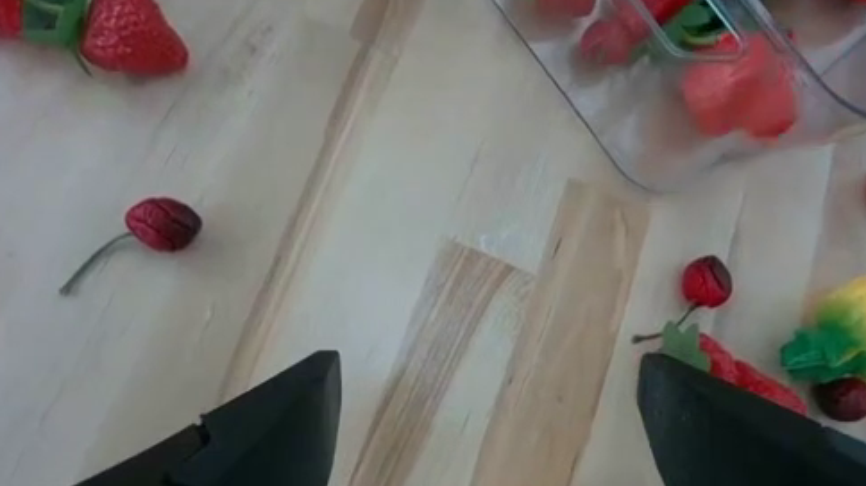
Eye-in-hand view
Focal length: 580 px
Reading the scene right to left like a line of text, which comes first, the little red fruit @ (847, 397) or the strawberry @ (131, 40)? Answer: the little red fruit
Which side of the little red fruit @ (847, 397) would I tap, left or right as seen in the image, to move it farther from the strawberry @ (131, 40)? Answer: left
